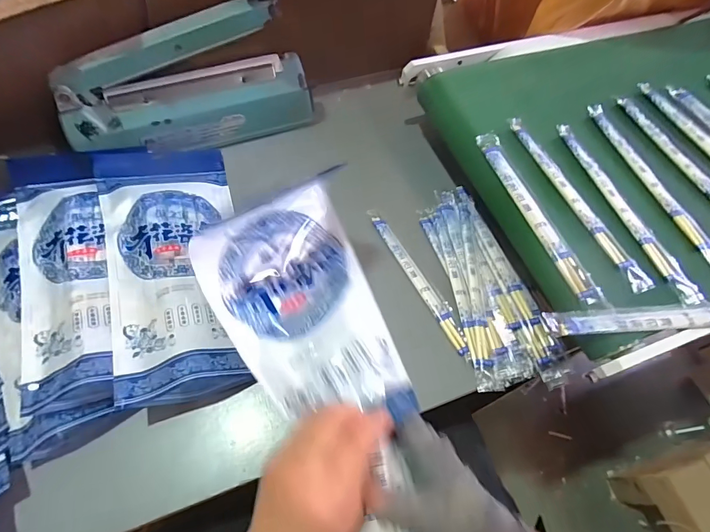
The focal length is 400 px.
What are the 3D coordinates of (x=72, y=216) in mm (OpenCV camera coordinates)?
(-315, -55, 440)

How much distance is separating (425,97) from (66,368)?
1.593ft

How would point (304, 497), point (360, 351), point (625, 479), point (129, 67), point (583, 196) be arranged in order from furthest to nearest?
point (625, 479) > point (129, 67) > point (583, 196) > point (360, 351) > point (304, 497)

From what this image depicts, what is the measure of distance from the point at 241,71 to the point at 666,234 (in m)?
0.510

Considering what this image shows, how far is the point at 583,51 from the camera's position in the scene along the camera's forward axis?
1.779 feet

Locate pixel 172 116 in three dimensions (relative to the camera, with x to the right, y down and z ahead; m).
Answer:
(-0.227, -0.186, 0.493)

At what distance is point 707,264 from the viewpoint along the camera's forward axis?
371 mm

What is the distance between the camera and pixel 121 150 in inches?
19.85

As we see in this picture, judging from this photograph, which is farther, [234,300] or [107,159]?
[107,159]

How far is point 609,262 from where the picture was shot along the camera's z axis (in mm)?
371

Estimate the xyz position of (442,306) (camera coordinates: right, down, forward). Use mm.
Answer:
(97, 45, 438)

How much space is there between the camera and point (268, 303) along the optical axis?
1.200 feet

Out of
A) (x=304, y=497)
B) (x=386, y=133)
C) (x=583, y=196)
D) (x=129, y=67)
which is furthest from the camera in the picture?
(x=386, y=133)

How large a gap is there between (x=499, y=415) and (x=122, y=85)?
3.114 feet

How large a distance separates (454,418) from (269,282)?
0.958ft

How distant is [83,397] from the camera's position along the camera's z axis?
355 mm

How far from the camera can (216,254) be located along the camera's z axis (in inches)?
13.77

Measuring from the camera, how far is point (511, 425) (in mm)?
915

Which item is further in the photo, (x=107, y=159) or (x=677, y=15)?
(x=677, y=15)

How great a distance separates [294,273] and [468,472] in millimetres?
224

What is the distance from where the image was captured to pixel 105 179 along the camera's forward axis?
1.554 ft

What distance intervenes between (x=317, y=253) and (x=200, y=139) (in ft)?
0.876

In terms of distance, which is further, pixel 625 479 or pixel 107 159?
pixel 625 479
